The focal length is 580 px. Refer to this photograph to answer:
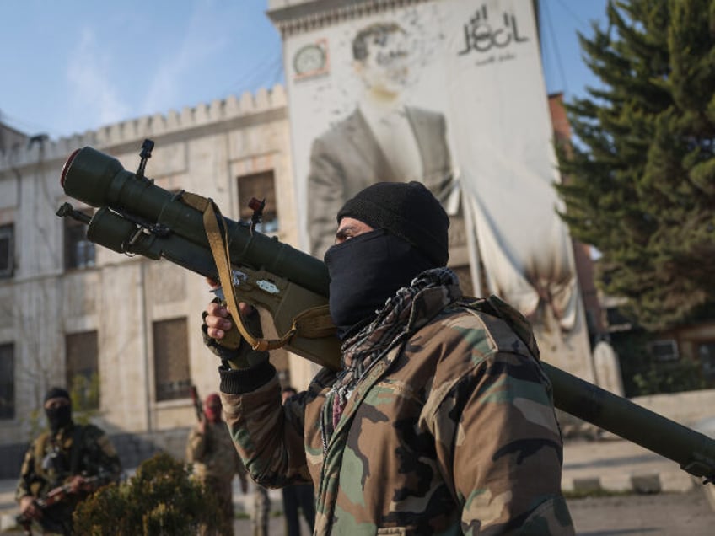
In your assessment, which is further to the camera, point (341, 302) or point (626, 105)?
point (626, 105)

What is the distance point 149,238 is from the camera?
2.07m

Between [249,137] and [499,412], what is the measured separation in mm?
17174

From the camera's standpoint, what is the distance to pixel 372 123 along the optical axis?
15633 millimetres

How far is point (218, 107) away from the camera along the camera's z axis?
58.2 feet

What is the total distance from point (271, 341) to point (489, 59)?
15.1m

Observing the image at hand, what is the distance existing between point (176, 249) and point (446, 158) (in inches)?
543

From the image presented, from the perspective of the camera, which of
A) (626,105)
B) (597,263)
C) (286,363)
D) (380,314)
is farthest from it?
(286,363)

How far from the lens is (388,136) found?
15.5m

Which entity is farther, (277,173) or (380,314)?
(277,173)

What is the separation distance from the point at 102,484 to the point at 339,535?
3830 millimetres

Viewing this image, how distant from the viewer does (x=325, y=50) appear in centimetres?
1638

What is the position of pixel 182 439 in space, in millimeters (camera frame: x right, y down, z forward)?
(-4780, 4688, 15891)

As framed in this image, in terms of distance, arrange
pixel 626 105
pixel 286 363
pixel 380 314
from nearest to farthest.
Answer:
pixel 380 314
pixel 626 105
pixel 286 363

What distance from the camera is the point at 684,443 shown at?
1.76m

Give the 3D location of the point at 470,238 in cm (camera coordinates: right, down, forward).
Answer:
(290, -74, 1485)

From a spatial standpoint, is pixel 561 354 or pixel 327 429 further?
pixel 561 354

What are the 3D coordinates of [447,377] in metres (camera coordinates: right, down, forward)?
(0.19, 0.23, 1.22)

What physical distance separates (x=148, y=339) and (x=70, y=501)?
43.3ft

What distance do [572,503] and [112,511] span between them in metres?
6.24

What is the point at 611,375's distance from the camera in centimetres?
1351

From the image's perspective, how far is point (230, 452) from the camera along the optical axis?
5.89 m

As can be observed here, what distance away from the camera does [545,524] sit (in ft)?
3.49
